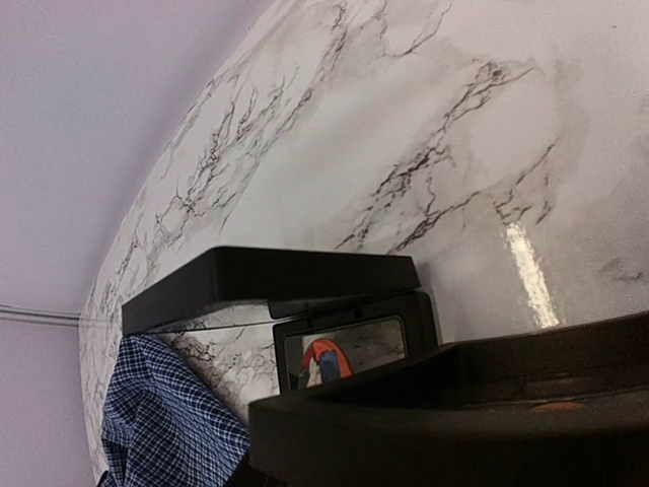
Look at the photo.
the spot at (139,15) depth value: 21.9 cm.
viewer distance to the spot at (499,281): 9.0 cm.
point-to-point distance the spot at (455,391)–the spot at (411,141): 8.4 cm.
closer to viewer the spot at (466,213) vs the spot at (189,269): The spot at (189,269).
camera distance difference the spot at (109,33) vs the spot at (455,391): 14.1 cm.
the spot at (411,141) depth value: 11.9 cm.
